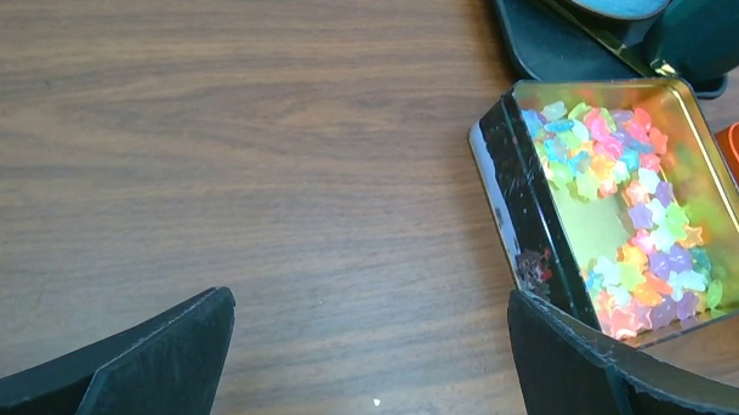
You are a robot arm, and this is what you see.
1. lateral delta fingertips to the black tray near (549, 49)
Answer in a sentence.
Lining my fingers up with the black tray near (549, 49) takes a sideways move of 137mm right.
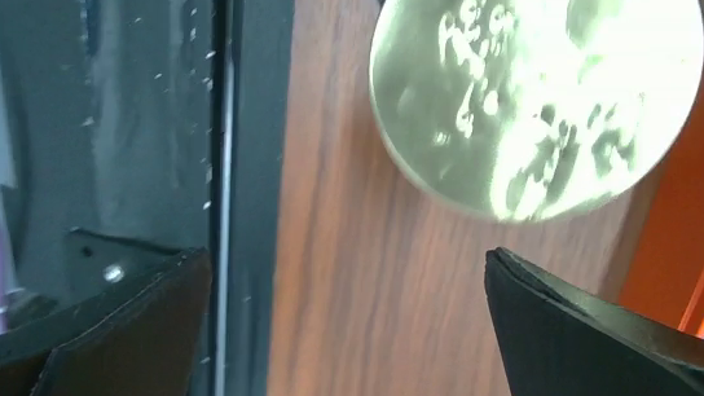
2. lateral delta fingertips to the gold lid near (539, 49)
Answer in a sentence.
Lining my fingers up with the gold lid near (539, 49) takes a sideways move of 49mm right.
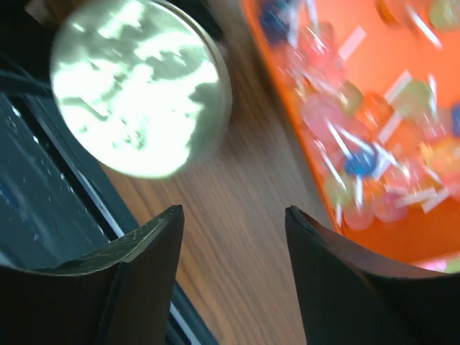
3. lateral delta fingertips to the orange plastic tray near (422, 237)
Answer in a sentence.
Lining my fingers up with the orange plastic tray near (422, 237) takes a sideways move of 122mm right.
